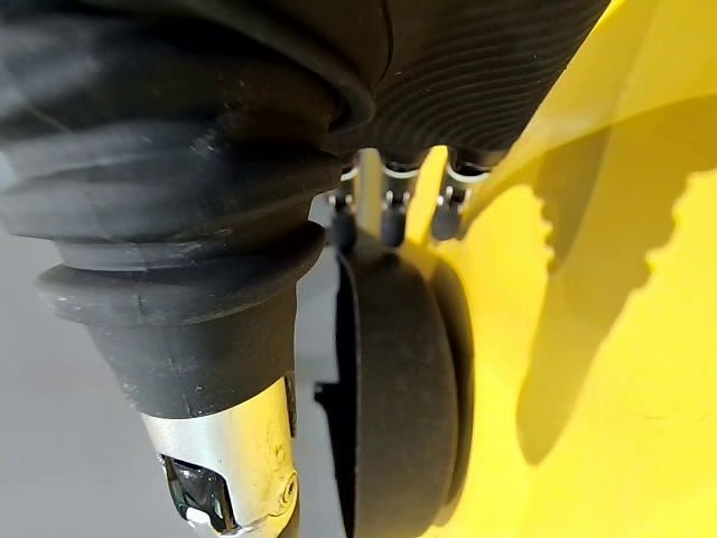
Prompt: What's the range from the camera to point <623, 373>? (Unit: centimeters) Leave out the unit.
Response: 13.6

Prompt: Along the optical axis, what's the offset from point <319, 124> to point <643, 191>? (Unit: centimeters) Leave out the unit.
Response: 6.3

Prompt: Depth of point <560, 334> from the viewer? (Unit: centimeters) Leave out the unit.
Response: 16.1

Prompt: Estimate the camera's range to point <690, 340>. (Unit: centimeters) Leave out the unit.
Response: 11.4

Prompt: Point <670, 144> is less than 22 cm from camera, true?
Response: Yes.

